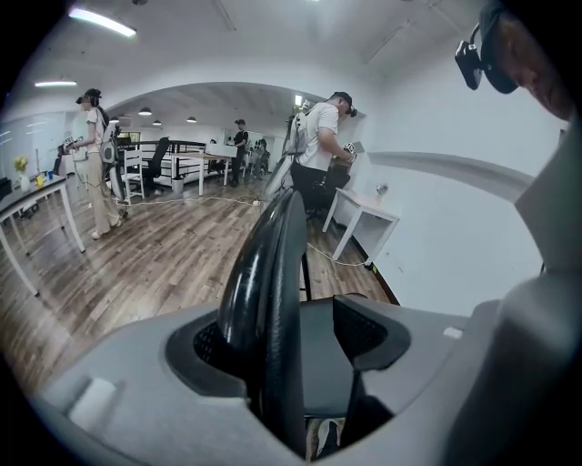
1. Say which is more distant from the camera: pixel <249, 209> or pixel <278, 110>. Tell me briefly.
I'd go with pixel <278, 110>.
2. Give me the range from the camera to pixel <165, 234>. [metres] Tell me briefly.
That's 1.3 meters.
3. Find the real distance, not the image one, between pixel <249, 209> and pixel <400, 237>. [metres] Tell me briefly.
About 2.4 meters, straight-line.
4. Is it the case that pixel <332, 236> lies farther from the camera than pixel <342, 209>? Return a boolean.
false
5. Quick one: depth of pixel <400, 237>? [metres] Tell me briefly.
Close to 1.3 meters.
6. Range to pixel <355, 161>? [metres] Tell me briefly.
It's 2.5 meters away.
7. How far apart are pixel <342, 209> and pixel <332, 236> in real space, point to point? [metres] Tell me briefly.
0.8 meters or so.
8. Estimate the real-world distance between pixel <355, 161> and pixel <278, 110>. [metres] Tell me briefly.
It's about 4.7 meters.
